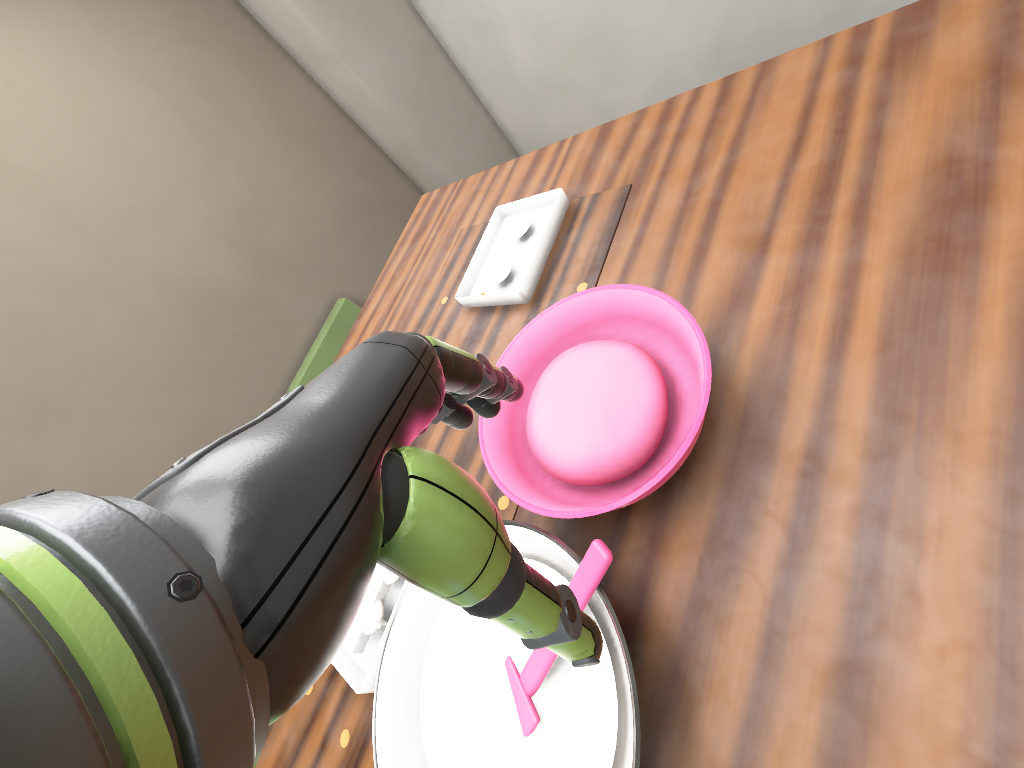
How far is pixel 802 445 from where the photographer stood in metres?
0.337

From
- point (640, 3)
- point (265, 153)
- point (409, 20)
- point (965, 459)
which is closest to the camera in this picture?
point (965, 459)

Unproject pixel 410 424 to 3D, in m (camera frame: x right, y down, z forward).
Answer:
(-0.027, 0.011, 0.110)

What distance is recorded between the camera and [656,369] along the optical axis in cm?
39.6

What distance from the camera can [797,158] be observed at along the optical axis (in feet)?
1.509

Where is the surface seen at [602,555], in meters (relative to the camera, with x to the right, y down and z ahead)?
(0.065, 0.122, 0.298)

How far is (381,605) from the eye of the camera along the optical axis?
1.646ft

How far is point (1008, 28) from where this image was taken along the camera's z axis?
1.270 ft

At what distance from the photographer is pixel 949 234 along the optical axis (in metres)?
0.342

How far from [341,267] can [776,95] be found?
59.97 inches

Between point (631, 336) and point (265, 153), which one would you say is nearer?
point (631, 336)

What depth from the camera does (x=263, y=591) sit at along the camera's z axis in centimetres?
6.3

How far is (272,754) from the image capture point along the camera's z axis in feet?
1.723

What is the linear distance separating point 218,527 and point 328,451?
0.022 meters

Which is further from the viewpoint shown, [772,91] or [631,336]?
[772,91]

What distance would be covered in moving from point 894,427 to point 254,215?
1.723 metres

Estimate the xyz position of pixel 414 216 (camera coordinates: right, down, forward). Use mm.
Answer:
(-245, -422, 1051)

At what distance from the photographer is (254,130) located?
140.7 cm

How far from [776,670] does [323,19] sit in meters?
1.913

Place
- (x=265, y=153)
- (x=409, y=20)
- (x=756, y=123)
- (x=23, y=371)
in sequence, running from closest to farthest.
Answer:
(x=756, y=123) → (x=23, y=371) → (x=265, y=153) → (x=409, y=20)

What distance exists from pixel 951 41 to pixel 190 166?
1.710 metres

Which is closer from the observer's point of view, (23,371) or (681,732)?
(681,732)

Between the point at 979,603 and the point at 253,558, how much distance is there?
0.381 meters
